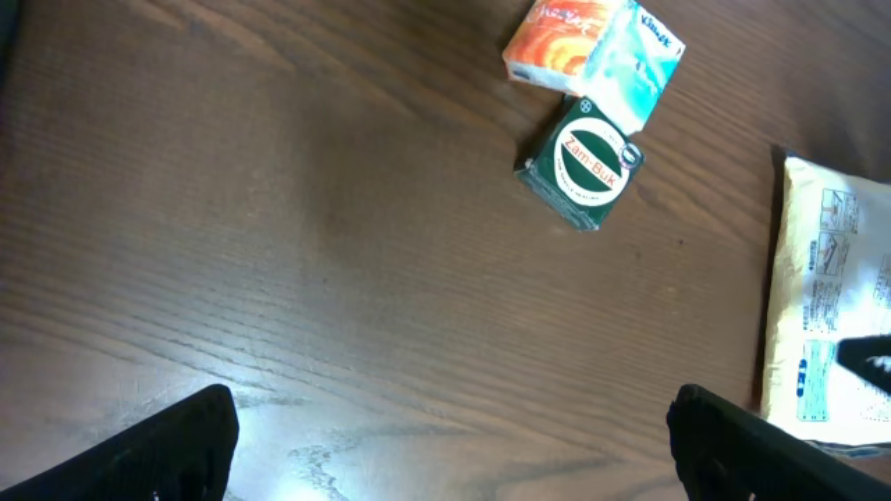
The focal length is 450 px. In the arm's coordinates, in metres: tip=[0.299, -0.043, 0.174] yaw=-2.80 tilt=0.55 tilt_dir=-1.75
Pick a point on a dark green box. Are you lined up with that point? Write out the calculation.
Dark green box: at (579, 171)
Where the gripper would land: (357, 312)
Offset right in the picture ~ 0.135 m
Offset up in the picture ~ 0.089 m
Picture right, in the arm's axes = (cos(yaw), sin(yaw)) = (cos(-2.80), sin(-2.80)) = (-0.942, -0.335)
Picture up, in the arm's axes = (-sin(yaw), cos(yaw)) = (0.335, -0.942)
Move = offset right * picture right + offset up * picture up = 0.135 * (-0.942, -0.335) + 0.089 * (0.335, -0.942) = (-0.097, -0.129) m
Goal = tip + move = (0.299, -0.043) + (-0.097, -0.129) = (0.202, -0.172) m
Length of the move = sqrt((-0.097)**2 + (-0.129)**2) = 0.161 m
Lined up (within 0.02 m)? 0.161 >= 0.02, so no
